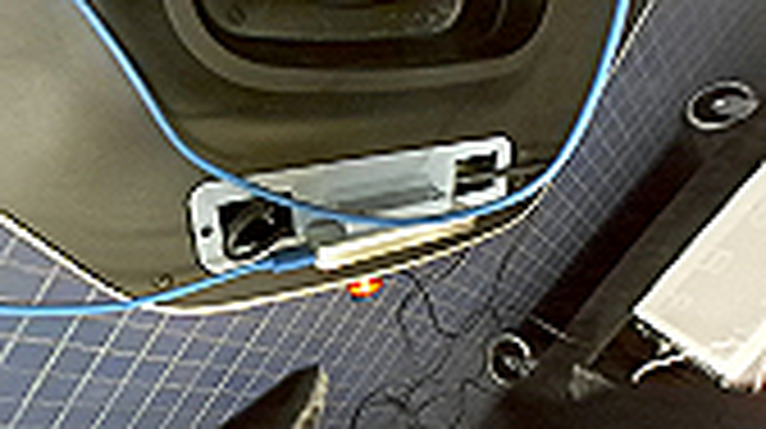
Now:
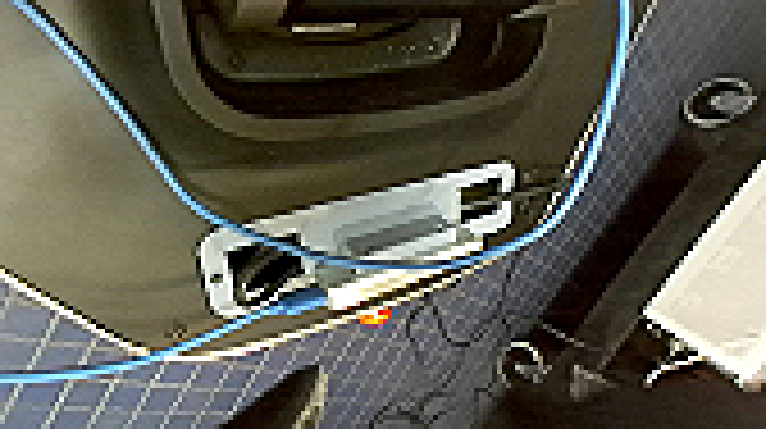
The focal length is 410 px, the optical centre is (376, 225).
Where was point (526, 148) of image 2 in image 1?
[524, 125]
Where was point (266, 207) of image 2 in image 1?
[259, 163]
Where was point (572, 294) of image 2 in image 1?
[564, 291]
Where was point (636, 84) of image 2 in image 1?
[640, 81]
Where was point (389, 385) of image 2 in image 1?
[380, 368]
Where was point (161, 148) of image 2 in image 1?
[157, 92]
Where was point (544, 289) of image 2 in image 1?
[536, 285]
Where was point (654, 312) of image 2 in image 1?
[644, 312]
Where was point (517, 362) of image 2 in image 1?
[506, 356]
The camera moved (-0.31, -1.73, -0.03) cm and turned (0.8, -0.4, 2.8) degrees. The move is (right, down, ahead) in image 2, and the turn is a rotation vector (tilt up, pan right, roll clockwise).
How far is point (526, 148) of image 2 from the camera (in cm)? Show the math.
Same point in image 1: (524, 125)
Lens distortion: small
Without the rotation = (524, 125) rotated by (-0.8, 0.4, -2.8) degrees = (522, 124)
Shift in y = 124 - 148 = -24 px
Pixels from centre = 124 - 225 = -101 px
Depth = (focal length × move down - pixels from centre × move ahead) / shift = (410 × (-1.73) - (-101) × (-0.03)) / (-24) = (-709.3 - 3.03) / (-24) = -712.33 / (-24) = 29.7 cm
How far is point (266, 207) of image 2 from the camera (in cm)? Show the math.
Same point in image 1: (259, 163)
Lens distortion: small
Without the rotation = (259, 163) rotated by (-0.8, 0.4, -2.8) degrees = (260, 175)
Shift in y = 175 - 207 = -32 px
Pixels from centre = 175 - 225 = -50 px
Depth = (focal length × move down - pixels from centre × move ahead) / shift = (410 × (-1.73) - (-50) × (-0.03)) / (-32) = (-709.3 - 1.5) / (-32) = -710.8 / (-32) = 22.2 cm
